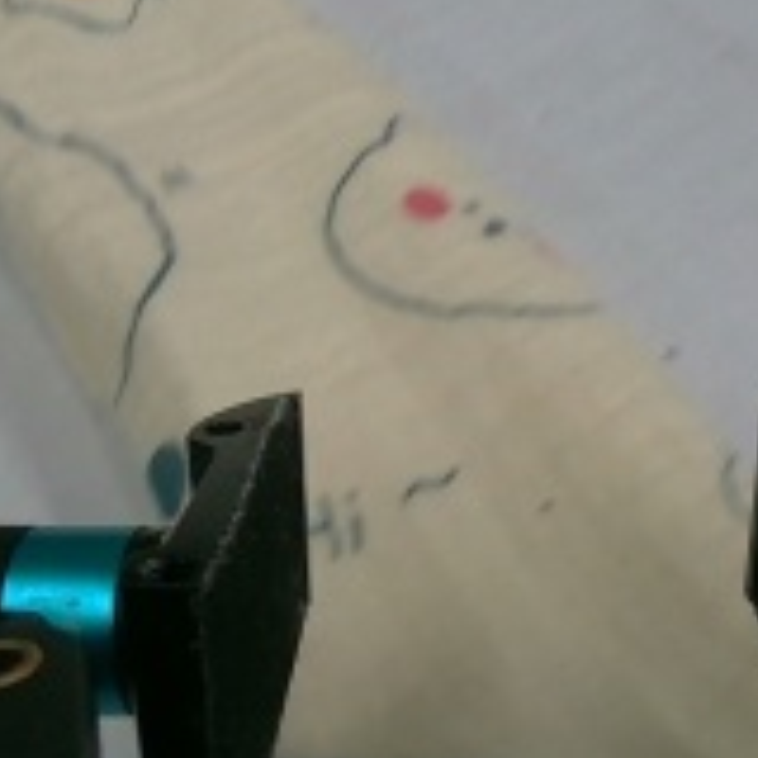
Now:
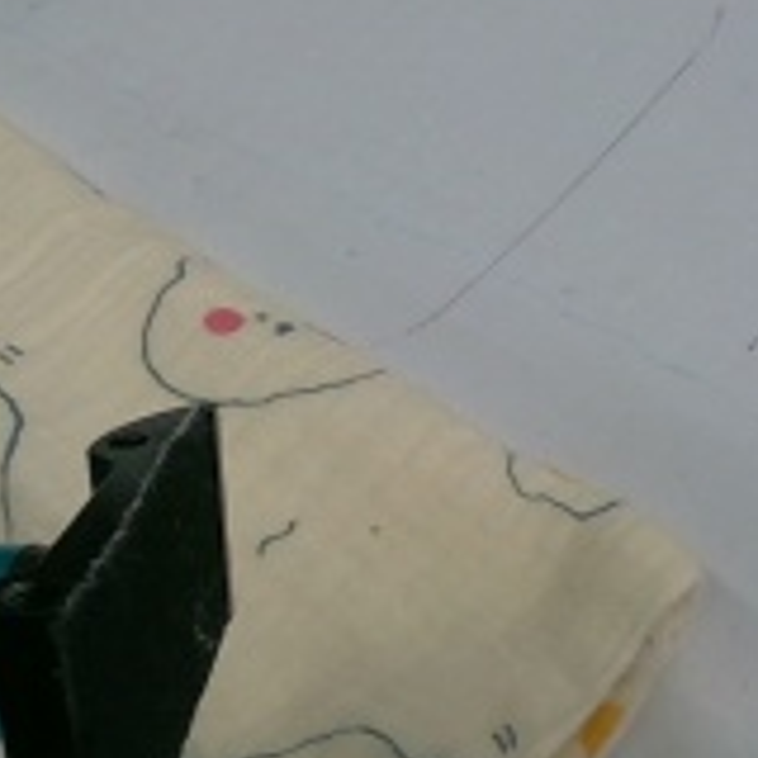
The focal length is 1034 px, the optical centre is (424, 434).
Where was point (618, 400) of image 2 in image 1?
out of view
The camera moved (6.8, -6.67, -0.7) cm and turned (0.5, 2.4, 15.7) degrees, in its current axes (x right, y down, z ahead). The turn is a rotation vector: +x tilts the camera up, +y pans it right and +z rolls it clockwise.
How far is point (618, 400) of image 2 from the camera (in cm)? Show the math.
In image 1: out of view, so can't triangulate
Depth by eye: about 19.0 cm
